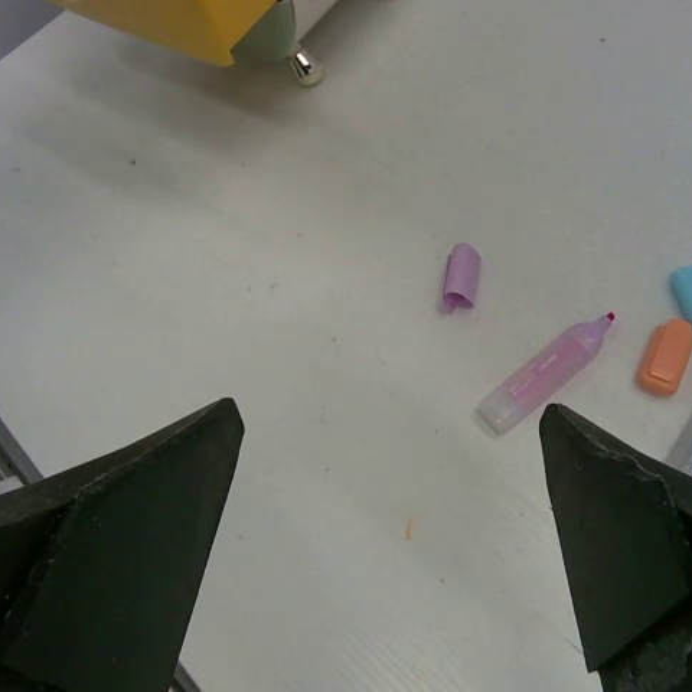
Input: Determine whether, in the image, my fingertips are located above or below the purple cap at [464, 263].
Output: below
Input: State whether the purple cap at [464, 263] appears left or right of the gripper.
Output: right
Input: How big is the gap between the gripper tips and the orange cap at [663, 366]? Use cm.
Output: 23.2 centimeters
